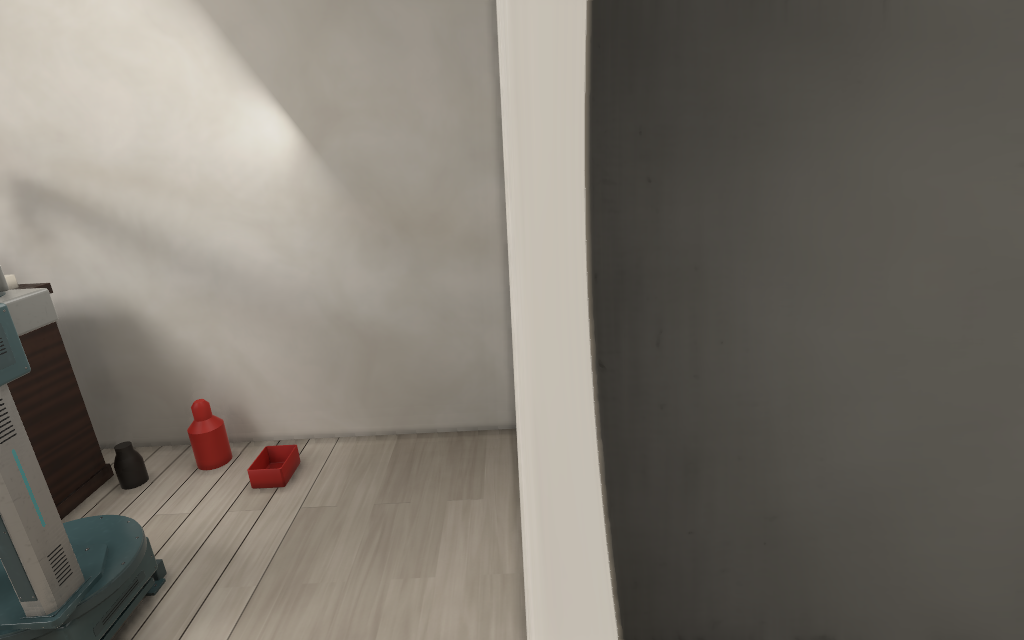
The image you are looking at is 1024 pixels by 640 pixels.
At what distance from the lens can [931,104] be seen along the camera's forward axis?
10.0 centimetres

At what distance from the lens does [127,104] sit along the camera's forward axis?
6.473 feet

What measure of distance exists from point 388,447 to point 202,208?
126.9 centimetres

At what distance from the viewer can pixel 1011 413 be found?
8.7 centimetres

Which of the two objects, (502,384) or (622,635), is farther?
(502,384)

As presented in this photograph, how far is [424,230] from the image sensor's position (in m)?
2.148

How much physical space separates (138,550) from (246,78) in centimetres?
163.7

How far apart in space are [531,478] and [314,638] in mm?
1678

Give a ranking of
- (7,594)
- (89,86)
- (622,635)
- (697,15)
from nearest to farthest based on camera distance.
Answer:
(697,15) → (622,635) → (7,594) → (89,86)

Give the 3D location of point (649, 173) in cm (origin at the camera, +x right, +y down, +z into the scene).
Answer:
(7.8, -8.3, 29.5)

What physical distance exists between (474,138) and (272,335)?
1224 millimetres

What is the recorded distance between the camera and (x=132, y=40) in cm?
190.4

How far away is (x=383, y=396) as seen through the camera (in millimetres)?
2391

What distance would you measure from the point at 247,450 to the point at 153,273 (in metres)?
0.872

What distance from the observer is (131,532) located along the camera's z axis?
154.1cm

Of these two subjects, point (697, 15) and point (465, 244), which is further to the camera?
point (465, 244)

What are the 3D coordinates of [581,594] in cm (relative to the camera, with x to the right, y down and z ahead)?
(0.4, 1.4, 2.7)

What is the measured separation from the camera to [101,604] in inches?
54.88

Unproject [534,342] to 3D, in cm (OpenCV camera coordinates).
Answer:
(0.3, 0.3, 6.7)

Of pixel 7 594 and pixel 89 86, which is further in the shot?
pixel 89 86

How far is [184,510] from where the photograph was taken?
199.9 cm

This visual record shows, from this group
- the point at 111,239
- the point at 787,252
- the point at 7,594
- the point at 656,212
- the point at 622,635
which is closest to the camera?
the point at 787,252

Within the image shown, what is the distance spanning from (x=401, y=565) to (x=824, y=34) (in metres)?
1.836
